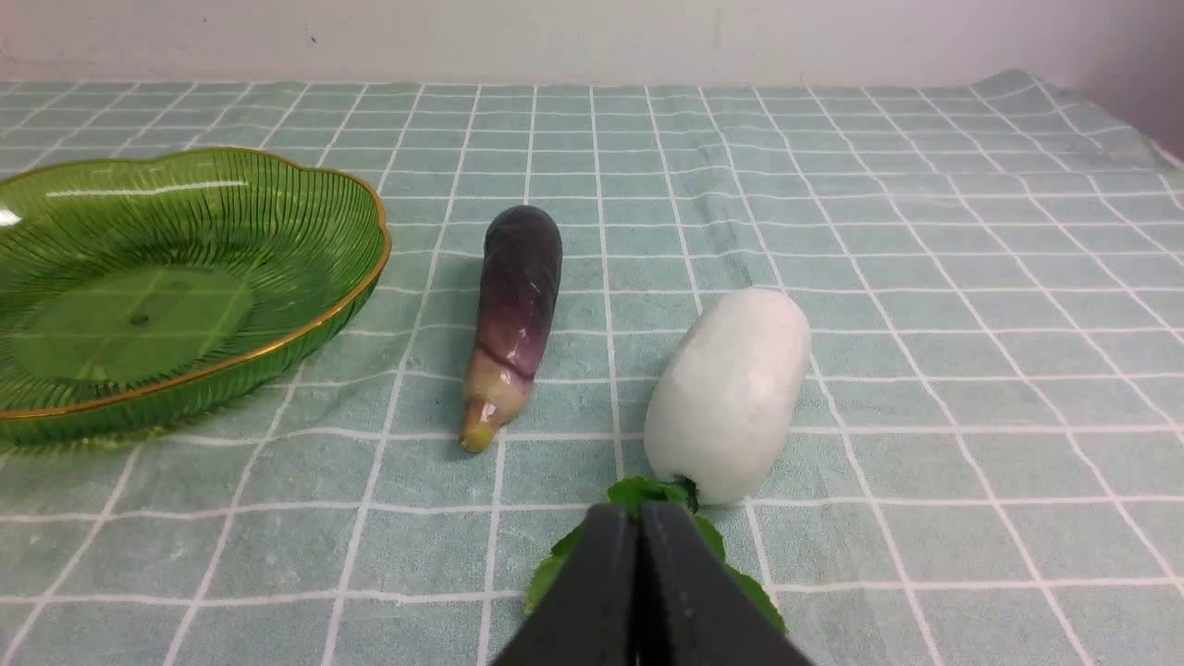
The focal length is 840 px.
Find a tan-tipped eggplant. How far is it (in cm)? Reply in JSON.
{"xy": [514, 319], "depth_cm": 37.0}
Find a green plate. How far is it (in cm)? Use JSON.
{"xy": [157, 288], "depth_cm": 44.2}
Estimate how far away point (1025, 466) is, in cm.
34.3
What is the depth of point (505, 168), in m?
0.583
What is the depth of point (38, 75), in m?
0.723
